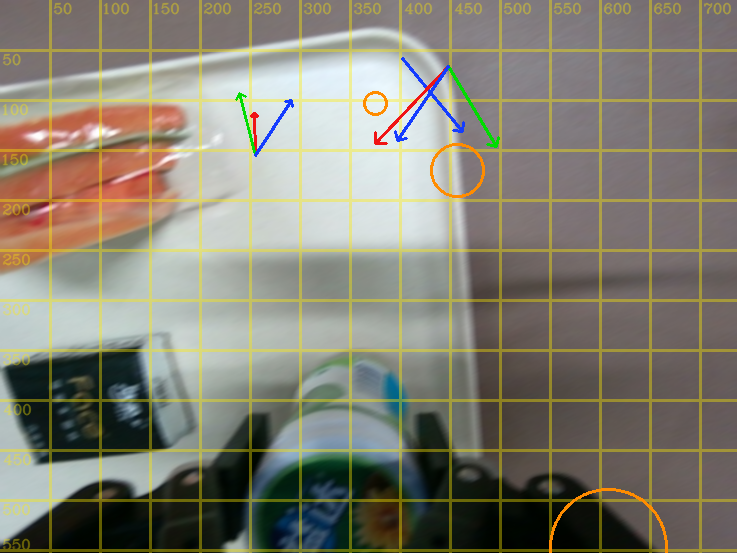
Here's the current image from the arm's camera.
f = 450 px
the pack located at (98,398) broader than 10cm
no

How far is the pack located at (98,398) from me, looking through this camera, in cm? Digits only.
20.5

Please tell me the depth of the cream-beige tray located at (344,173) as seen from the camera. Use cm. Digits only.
20.4

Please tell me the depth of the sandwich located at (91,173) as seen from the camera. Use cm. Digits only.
16.7

